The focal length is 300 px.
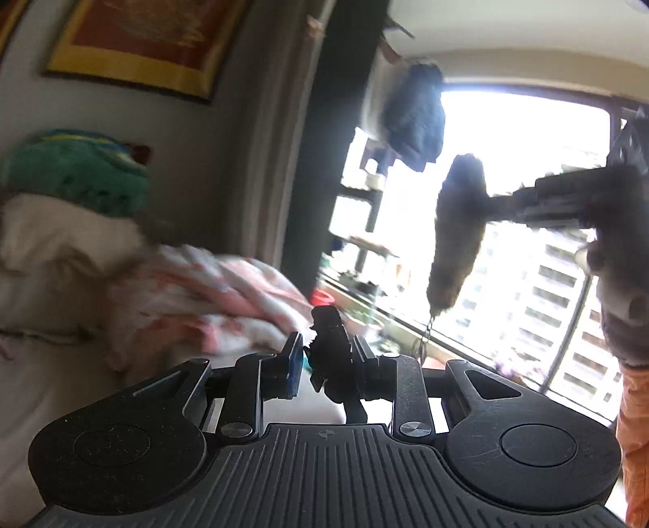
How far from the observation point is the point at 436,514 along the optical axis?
0.119ft

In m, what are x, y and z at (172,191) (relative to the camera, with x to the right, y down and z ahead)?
(-0.550, -0.280, 0.973)

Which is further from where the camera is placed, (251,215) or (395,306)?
(395,306)

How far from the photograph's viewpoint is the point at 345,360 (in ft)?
0.39

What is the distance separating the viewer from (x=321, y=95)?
89.8cm

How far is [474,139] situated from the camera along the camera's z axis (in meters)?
2.12

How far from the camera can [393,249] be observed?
2219 mm

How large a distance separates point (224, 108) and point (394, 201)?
198.6 centimetres

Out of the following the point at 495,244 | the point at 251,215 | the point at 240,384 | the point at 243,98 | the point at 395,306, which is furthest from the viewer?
the point at 395,306

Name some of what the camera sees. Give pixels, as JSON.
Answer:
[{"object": "bright window", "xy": [541, 142]}]

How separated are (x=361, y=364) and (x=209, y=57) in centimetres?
123.3

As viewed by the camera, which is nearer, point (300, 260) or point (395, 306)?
point (300, 260)

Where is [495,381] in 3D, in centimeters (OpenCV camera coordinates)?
(5.1, 3.4, 7.7)

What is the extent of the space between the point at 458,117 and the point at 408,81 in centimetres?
76.4

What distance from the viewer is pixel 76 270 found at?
63.1 centimetres

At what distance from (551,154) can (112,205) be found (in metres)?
2.56

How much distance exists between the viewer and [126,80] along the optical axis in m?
0.74

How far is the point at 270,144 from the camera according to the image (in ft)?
2.61
